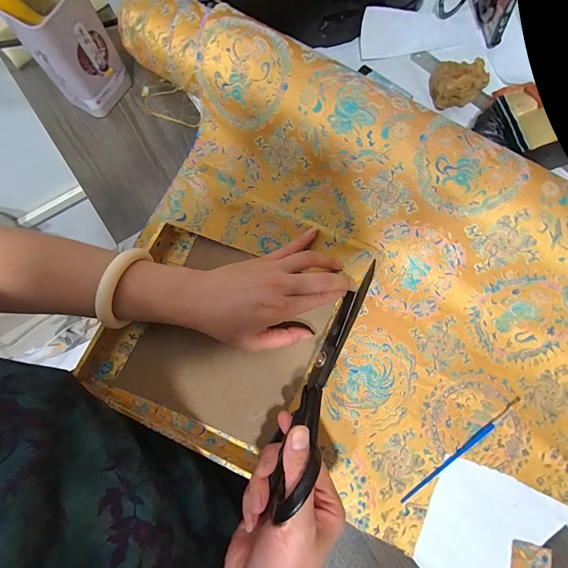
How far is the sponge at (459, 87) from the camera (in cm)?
39.3
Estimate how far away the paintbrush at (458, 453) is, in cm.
31.7
